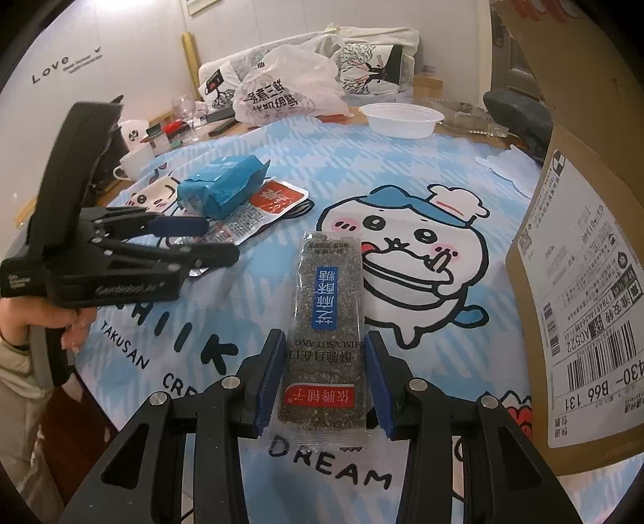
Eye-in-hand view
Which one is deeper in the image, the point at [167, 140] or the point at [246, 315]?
the point at [167, 140]
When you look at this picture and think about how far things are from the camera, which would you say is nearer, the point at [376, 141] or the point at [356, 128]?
the point at [376, 141]
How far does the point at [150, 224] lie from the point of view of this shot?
16.8 centimetres
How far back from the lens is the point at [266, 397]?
7.7 centimetres
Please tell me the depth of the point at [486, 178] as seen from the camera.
23.4 centimetres
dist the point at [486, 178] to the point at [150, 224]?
35.5 centimetres
